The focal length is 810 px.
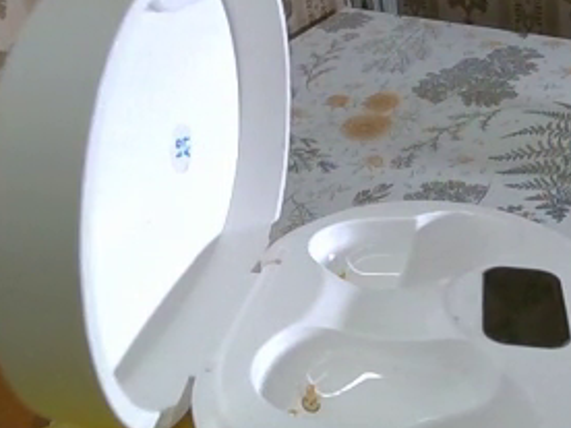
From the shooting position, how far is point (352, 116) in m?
0.652

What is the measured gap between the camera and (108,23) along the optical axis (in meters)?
0.072

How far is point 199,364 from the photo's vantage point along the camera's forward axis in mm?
83

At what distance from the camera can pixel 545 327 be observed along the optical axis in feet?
0.260

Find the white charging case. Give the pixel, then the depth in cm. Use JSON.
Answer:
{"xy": [425, 408], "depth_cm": 7.2}

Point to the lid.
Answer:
(135, 201)

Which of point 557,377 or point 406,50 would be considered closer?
point 557,377

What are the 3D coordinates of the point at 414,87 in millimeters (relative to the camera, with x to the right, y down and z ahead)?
(110, -107, 677)

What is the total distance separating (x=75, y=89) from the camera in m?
0.068

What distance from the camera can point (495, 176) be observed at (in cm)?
54.6

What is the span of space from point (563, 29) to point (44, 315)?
784 mm

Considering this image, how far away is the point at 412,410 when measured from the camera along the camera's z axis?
0.072 meters

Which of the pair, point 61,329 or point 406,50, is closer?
point 61,329

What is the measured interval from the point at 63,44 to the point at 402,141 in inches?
21.58

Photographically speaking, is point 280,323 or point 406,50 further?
point 406,50

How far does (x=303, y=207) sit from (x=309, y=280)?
0.468 m

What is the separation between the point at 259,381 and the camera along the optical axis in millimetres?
77

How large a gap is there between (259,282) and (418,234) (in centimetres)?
2.0

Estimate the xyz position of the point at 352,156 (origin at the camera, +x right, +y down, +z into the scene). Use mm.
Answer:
(51, -43, 602)
